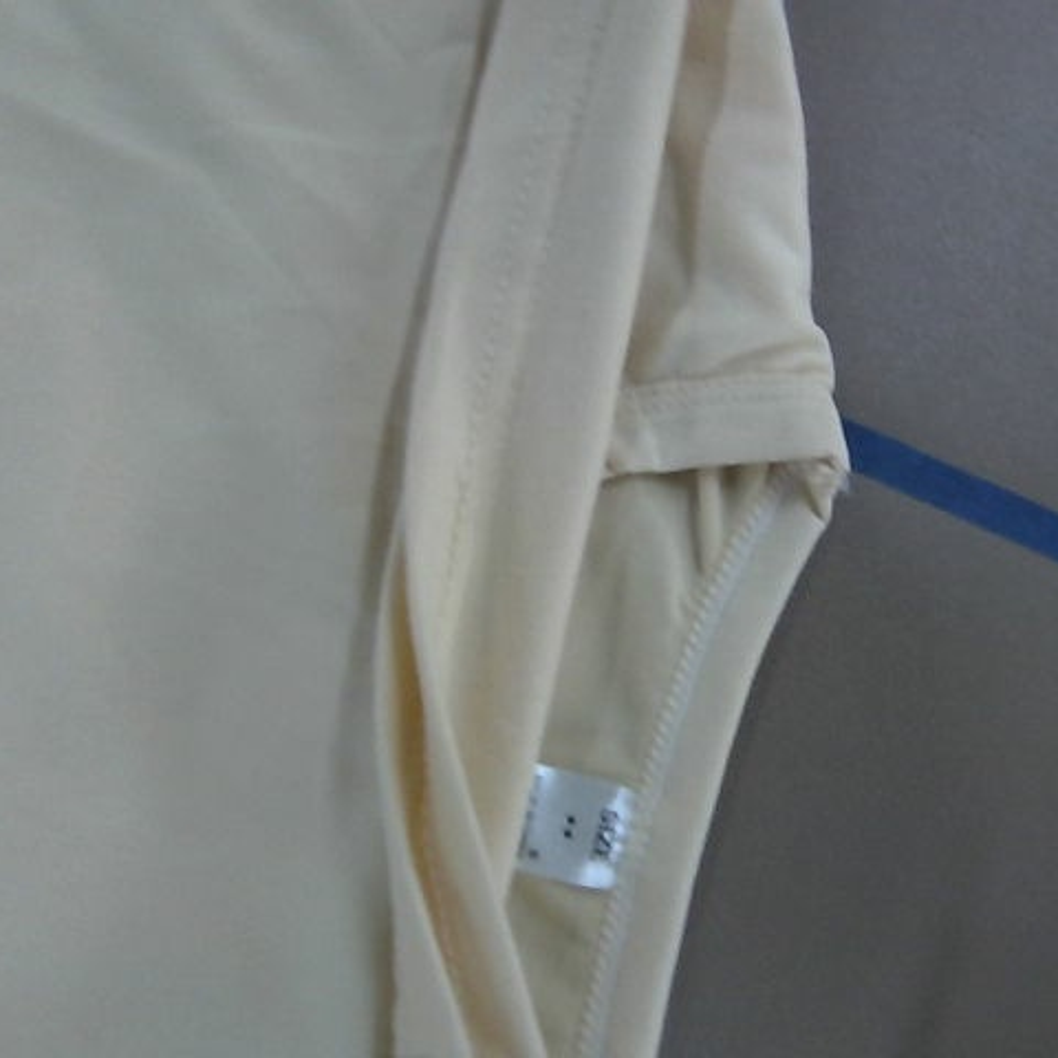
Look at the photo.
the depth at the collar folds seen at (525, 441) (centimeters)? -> 20.1 centimeters
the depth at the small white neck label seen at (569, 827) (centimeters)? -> 20.2 centimeters
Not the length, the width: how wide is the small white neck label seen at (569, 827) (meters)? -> 0.020 meters
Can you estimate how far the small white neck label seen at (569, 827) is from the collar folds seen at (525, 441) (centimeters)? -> 7.7 centimeters
